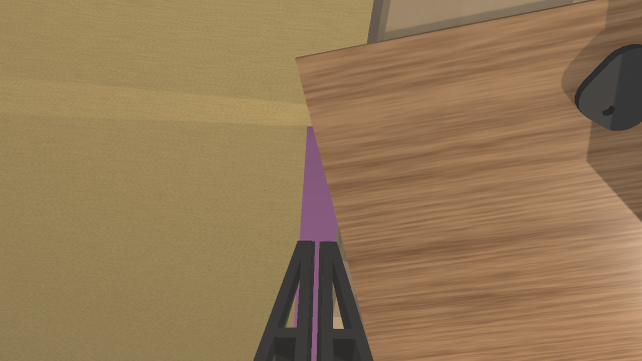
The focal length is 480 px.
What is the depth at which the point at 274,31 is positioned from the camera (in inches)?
38.15

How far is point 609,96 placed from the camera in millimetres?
163

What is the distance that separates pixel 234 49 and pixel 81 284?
934mm

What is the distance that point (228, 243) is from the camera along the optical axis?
134.7 centimetres

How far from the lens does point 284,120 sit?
3.602 ft

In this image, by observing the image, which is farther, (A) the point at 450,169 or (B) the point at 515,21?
(A) the point at 450,169

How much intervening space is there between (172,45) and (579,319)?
933mm

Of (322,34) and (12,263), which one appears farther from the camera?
(12,263)

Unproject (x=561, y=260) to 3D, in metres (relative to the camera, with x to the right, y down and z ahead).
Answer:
(0.109, 0.036, 0.218)

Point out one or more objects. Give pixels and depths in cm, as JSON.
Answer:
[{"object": "key", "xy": [614, 90], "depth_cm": 16.2}]

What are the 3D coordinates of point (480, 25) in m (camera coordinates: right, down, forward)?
(0.051, -0.049, 0.152)

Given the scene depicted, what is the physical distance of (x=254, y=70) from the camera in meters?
1.022

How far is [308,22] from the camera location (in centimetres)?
95.7

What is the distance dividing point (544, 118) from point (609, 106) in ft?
0.072

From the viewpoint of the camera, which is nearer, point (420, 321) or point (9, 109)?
point (420, 321)

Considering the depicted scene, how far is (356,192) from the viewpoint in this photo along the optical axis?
0.640ft

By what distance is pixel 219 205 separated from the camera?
1.259m

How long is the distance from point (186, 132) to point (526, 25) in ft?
3.424
